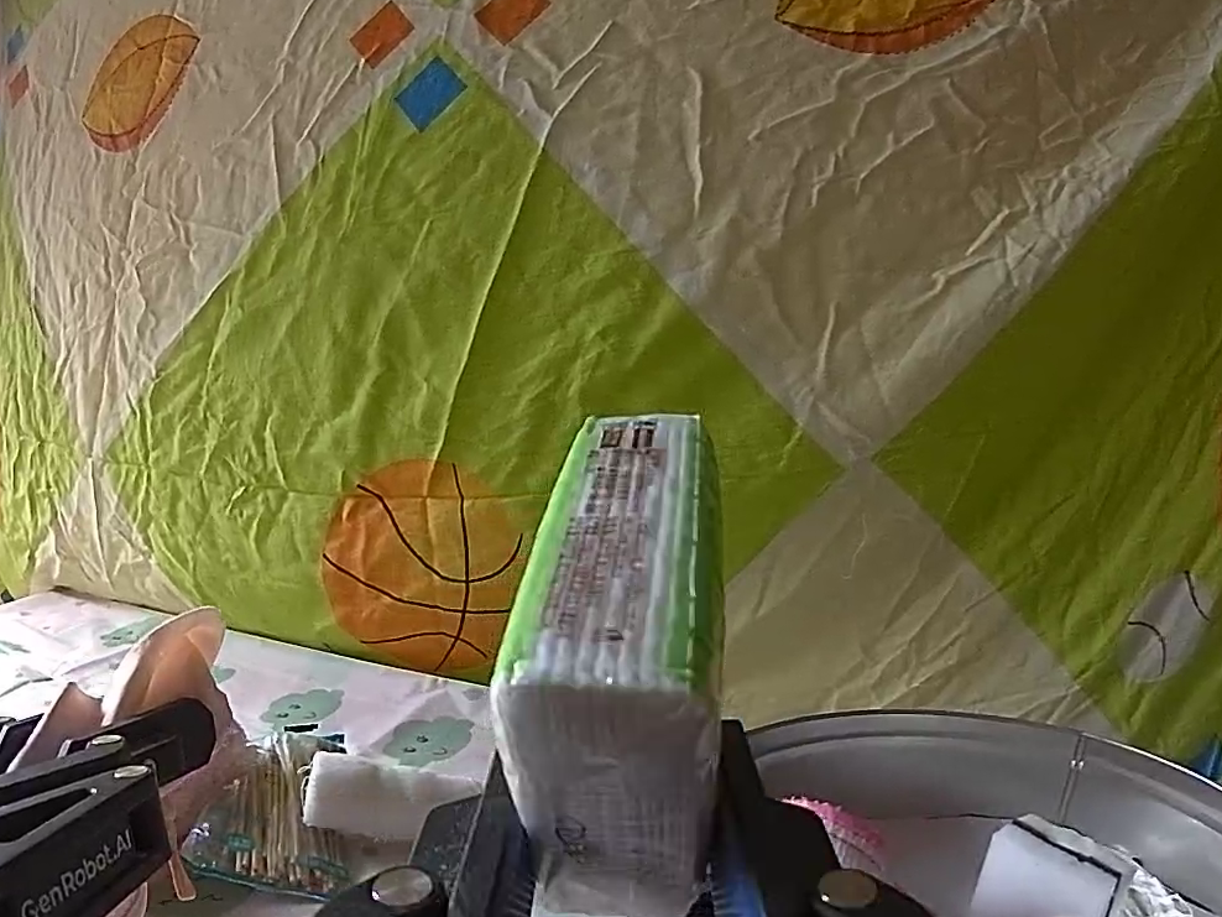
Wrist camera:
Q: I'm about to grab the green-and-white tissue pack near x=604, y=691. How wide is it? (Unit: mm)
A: about 24 mm
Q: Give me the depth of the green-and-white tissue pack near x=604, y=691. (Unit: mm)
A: about 79 mm
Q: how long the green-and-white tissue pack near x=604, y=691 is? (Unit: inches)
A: about 3.0 in
